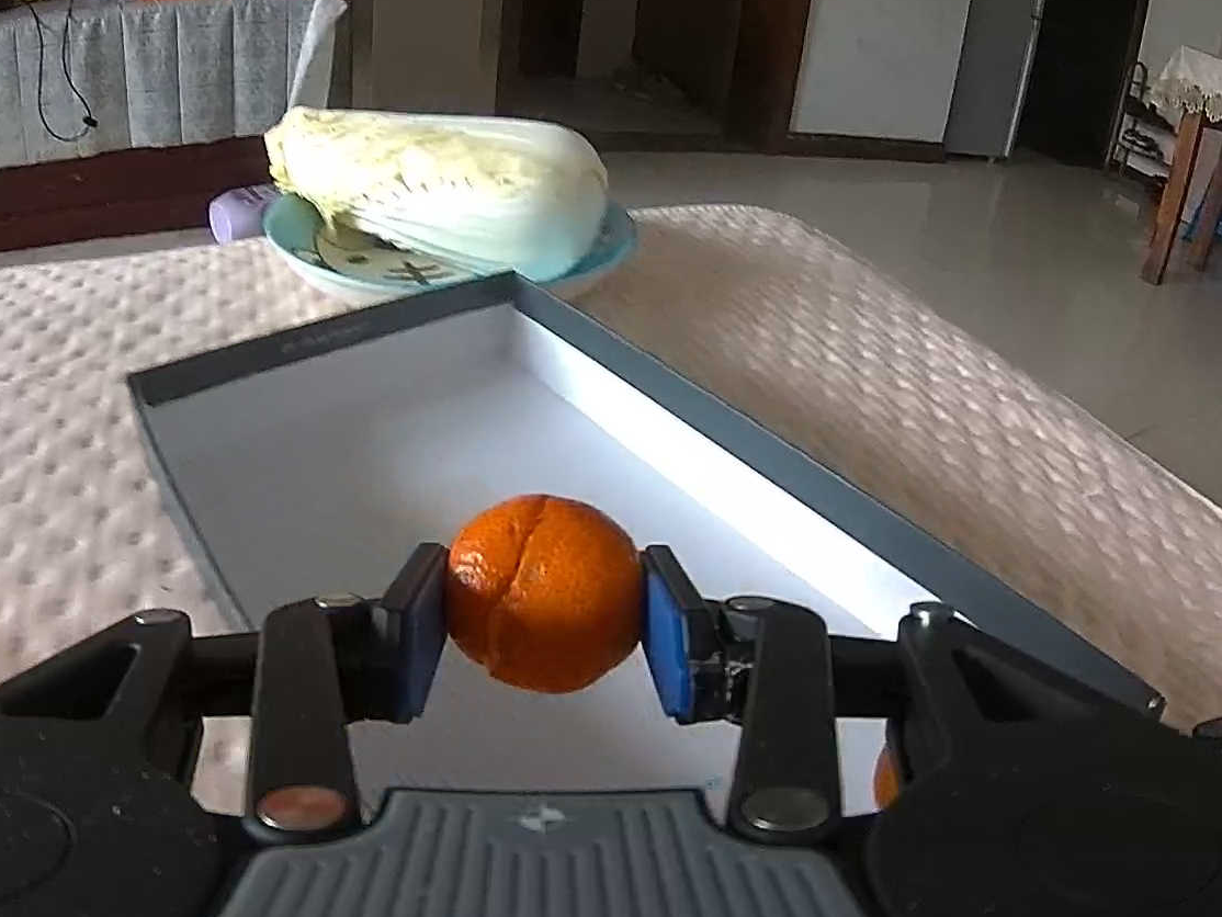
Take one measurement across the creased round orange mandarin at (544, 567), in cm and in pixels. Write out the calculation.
Actual size ≈ 3.5 cm
Edges: (544, 495), (544, 692)
Size in pixels = 692 − 495 = 197 px
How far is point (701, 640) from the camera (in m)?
0.110
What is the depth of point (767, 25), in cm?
252.5
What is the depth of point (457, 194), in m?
0.406
